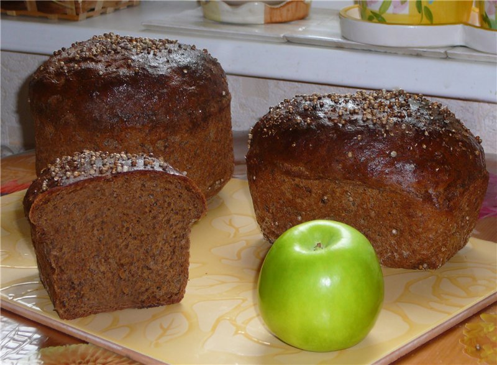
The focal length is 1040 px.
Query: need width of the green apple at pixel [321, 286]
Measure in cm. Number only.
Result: 7.5
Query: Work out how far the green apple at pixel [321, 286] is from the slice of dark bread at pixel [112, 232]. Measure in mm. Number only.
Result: 139
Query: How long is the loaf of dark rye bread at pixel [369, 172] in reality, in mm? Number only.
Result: 155
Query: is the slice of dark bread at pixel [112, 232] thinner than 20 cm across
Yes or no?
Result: Yes
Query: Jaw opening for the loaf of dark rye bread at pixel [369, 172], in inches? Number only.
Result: 3.5
